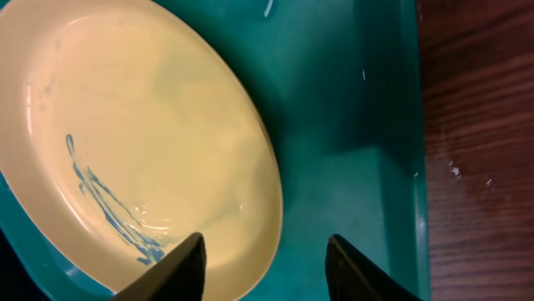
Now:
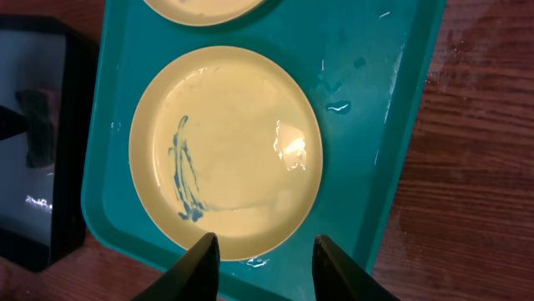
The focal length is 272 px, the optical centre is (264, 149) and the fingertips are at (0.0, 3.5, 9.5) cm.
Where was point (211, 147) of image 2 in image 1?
[121, 163]
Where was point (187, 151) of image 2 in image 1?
[98, 181]
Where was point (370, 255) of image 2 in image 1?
[416, 236]
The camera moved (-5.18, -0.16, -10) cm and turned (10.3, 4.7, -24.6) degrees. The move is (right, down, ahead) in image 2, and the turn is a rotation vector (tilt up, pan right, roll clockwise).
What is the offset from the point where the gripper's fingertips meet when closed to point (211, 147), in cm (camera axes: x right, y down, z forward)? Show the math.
In image 1: (121, 163)
Lens distortion: small
Without the rotation = (121, 163) rotated by (-10.3, -4.7, 24.6) degrees = (88, 143)
Disparity in x = 88 - 211 = -123 px
Pixels from centre = 88 - 264 = -176 px
Depth = (focal length * move right - pixels from centre * move ahead) / disparity = (272 * (-5.18) - (-176) * (-10)) / (-123) = (-1408.96 - 1760) / (-123) = -3168.96 / (-123) = 25.8 cm
Right of the camera = (x - centre x) * depth / focal length = (211 - 264) * 25.8 / 272 = -5.0 cm
Down from the camera = (y - centre y) * depth / focal length = (147 - 149) * 25.8 / 272 = -0.2 cm
From the fingertips = (right, down, depth) - fingertips = (-5.0, -0.2, 25.8) - (0.0, 3.5, 9.5) = (-5.0, -3.7, 16.3) cm
Between the fingers? no
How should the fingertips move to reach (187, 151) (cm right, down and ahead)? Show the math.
In image 1: (98, 181)
Lens distortion: small
Without the rotation = (98, 181) rotated by (-10.3, -4.7, 24.6) degrees = (55, 150)
Disparity in x = 55 - 187 = -132 px
Pixels from centre = 55 - 264 = -209 px
Depth = (focal length * move right - pixels from centre * move ahead) / disparity = (272 * (-5.18) - (-209) * (-10)) / (-132) = (-1408.96 - 2090) / (-132) = -3498.96 / (-132) = 26.5 cm
Right of the camera = (x - centre x) * depth / focal length = (187 - 264) * 26.5 / 272 = -7.5 cm
Down from the camera = (y - centre y) * depth / focal length = (151 - 149) * 26.5 / 272 = 0.2 cm
From the fingertips = (right, down, depth) - fingertips = (-7.5, 0.2, 26.5) - (0.0, 3.5, 9.5) = (-7.5, -3.3, 17.0) cm
Between the fingers? no
